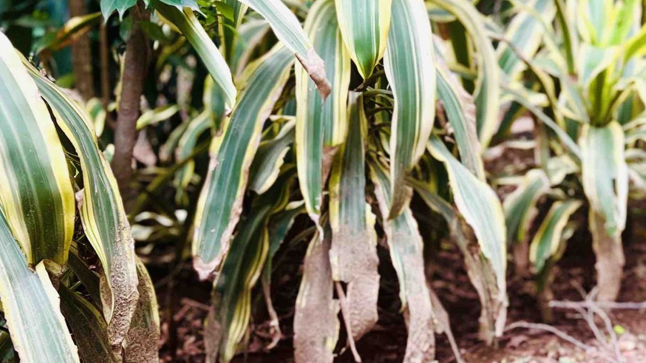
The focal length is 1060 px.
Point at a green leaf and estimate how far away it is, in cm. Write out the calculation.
Position in the image: (100, 210)
Endpoints: (31, 68), (122, 341)
Size in the image = sqrt((122 - 31)^2 + (341 - 68)^2) = 288 px
True size ≈ 25.8 cm
Depth = focal length * true size / size in the image = 1060 * 25.8 / 288 = 95.0 cm
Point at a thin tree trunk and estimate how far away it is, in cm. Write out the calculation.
Position in the image: (129, 104)
Endpoints: (124, 201), (139, 8)
Size in the image = sqrt((139 - 124)^2 + (201 - 8)^2) = 194 px
True size ≈ 20.6 cm
Depth = focal length * true size / size in the image = 1060 * 20.6 / 194 = 112.6 cm
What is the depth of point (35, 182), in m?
0.87
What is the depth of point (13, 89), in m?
0.88
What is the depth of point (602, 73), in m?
1.32
